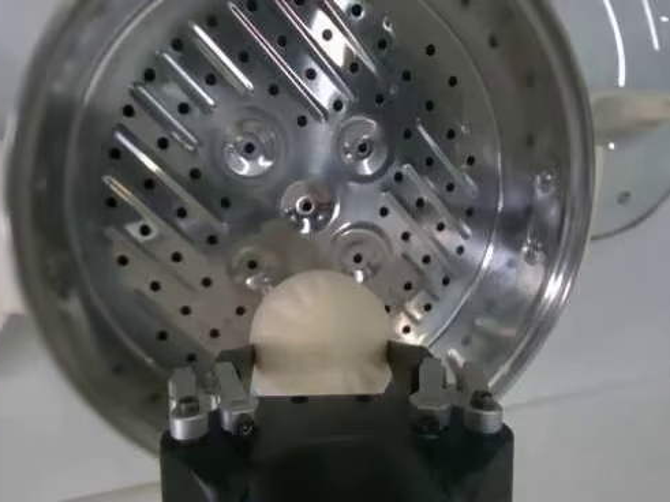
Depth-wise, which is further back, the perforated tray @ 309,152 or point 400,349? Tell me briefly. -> Looks like the perforated tray @ 309,152.
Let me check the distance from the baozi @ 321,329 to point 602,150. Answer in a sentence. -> They're about 45cm apart.
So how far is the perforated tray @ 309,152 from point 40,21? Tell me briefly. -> About 25cm apart.
